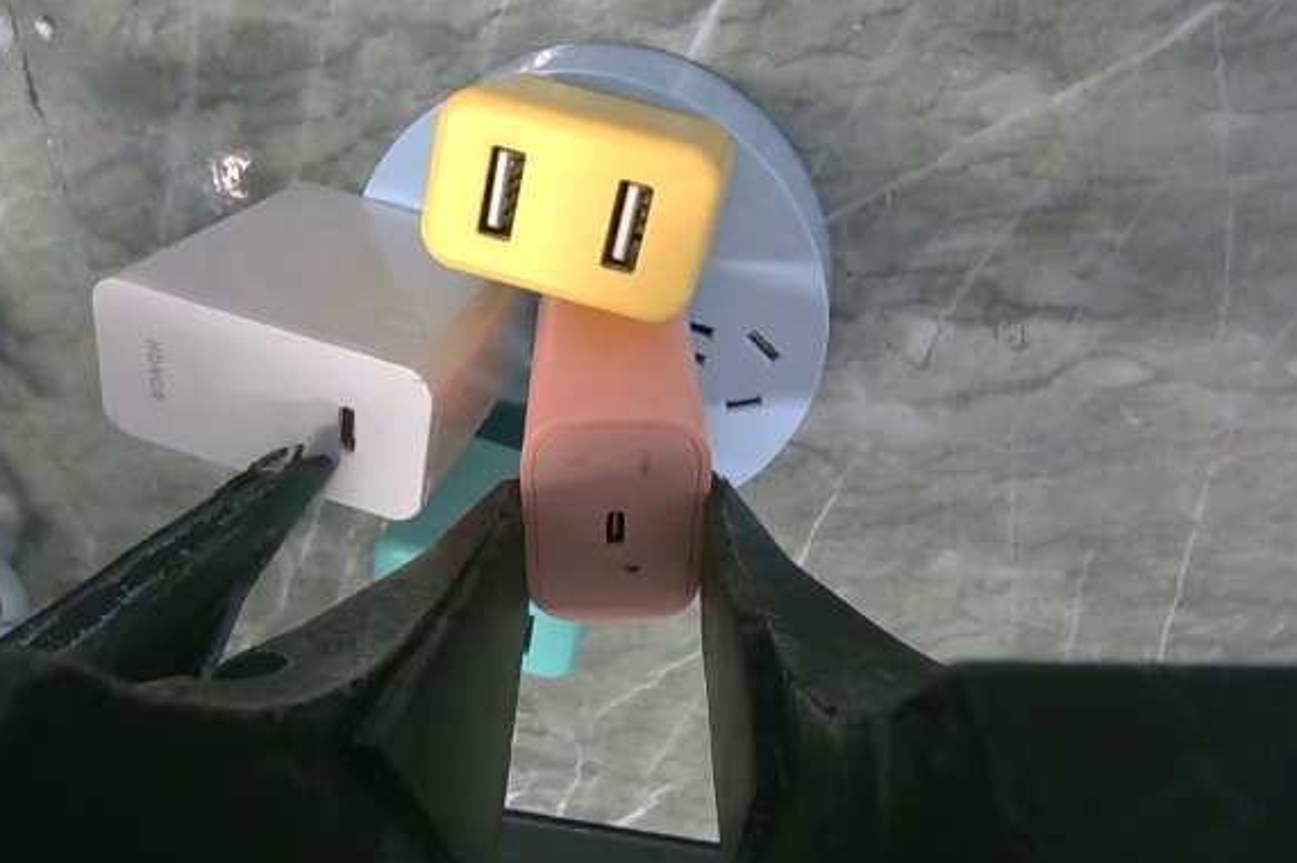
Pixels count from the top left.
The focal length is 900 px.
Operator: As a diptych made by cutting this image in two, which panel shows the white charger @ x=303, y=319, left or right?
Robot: left
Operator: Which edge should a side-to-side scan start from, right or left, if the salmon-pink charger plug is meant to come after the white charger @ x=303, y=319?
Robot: left
